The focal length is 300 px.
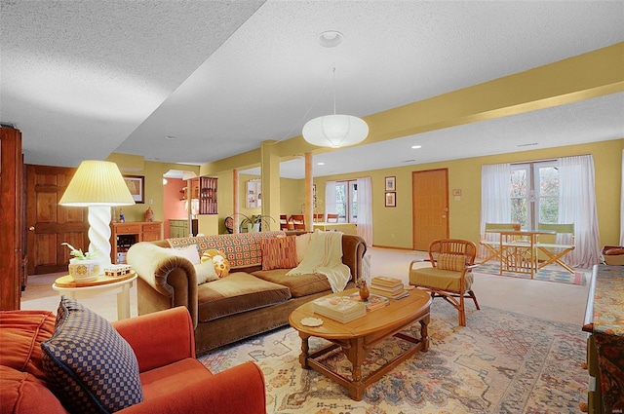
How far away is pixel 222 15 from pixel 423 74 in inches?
80.8

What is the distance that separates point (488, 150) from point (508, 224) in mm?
1570

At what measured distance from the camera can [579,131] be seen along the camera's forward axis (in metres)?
4.70

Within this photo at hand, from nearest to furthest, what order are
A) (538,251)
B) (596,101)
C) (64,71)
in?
(64,71) < (596,101) < (538,251)

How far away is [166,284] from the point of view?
6.87 ft

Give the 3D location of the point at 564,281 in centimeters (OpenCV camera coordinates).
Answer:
(386, 114, 455)

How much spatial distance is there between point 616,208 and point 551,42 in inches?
194

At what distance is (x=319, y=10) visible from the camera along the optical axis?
1.82m

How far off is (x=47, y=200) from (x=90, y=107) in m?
4.09

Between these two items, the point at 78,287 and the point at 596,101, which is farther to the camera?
the point at 596,101

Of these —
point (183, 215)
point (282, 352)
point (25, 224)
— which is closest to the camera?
point (282, 352)

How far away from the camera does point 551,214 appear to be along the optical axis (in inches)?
239

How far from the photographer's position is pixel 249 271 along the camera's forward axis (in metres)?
3.39

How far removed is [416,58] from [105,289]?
2.97 metres

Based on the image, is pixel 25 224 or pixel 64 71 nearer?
pixel 64 71

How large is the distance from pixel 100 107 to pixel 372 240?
7.74 metres

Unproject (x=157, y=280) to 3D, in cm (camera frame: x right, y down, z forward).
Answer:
(-108, 51, 207)

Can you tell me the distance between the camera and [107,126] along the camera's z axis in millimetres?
2906

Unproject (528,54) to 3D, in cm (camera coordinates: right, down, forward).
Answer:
(175, -124, 240)

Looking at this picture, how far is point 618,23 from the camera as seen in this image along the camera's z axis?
2.01 metres

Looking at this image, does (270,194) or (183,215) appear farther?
(183,215)

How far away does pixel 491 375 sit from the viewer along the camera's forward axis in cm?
198

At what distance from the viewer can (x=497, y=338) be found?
99.7 inches
